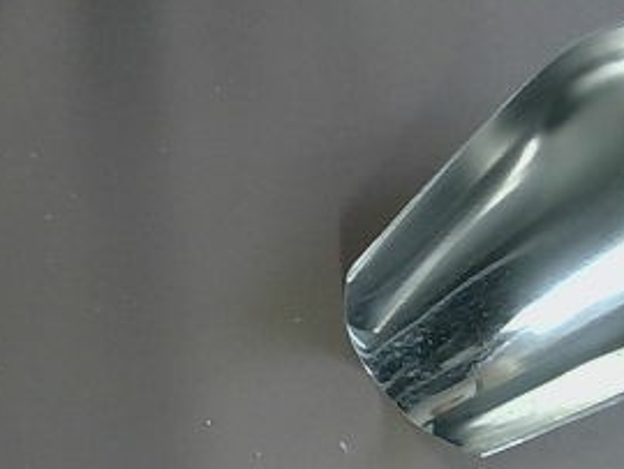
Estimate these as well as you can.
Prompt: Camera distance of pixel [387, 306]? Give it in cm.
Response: Pixel [387, 306] sits about 32.5 centimeters away.

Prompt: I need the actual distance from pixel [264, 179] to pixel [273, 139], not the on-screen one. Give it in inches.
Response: It comes to 0.5 inches.

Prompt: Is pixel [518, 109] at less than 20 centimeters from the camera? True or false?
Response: false

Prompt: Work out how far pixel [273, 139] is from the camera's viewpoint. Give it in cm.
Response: It's about 34.1 centimeters away.

